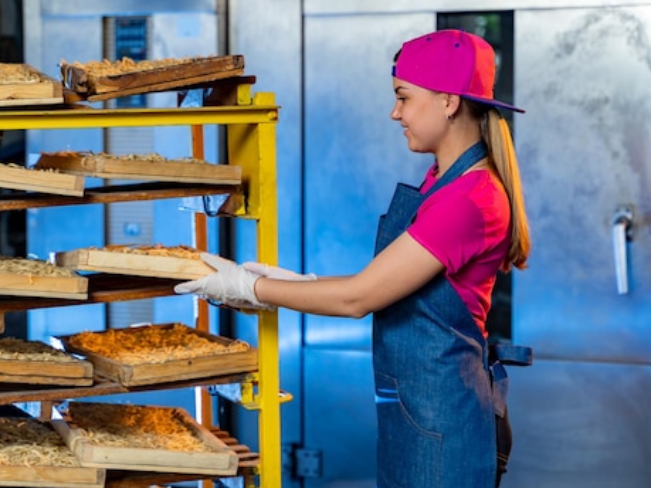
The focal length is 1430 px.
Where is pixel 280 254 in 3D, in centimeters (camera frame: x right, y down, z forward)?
(-19, 4, 590)

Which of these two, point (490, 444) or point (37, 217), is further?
point (37, 217)

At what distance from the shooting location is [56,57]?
19.7 feet

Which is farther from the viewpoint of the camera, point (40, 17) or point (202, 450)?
point (40, 17)

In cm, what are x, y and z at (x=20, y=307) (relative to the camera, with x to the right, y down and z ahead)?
(-79, 16, 368)

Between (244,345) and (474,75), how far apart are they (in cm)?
101

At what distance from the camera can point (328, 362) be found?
19.5 ft

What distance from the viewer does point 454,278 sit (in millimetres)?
3483

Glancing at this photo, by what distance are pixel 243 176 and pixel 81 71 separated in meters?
0.55

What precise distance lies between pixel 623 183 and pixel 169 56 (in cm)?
189

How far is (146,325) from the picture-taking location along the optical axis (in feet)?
13.9

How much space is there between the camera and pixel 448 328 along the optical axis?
3.49 metres

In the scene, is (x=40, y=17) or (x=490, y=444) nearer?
(x=490, y=444)

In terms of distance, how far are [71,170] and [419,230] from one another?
93 cm

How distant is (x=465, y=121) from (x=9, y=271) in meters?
1.20

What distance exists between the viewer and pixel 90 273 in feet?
14.1

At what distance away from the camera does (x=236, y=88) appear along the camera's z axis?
3.83 m

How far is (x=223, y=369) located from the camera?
385 cm

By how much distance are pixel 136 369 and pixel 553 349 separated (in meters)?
2.44

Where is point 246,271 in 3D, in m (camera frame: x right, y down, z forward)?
(-0.20, 0.07, 3.63)

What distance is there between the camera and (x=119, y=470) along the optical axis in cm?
375
